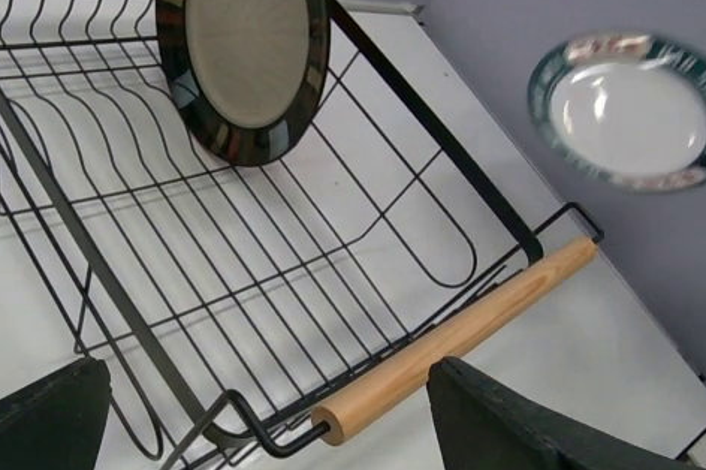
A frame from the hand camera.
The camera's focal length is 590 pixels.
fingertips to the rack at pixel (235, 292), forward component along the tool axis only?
22.4 centimetres
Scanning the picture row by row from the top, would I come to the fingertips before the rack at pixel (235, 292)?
No
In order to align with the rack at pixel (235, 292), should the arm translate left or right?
Left
